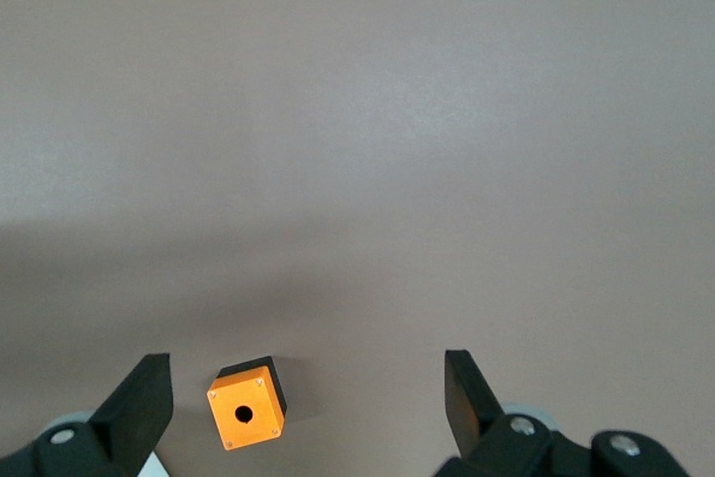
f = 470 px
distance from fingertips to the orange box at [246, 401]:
44 centimetres.
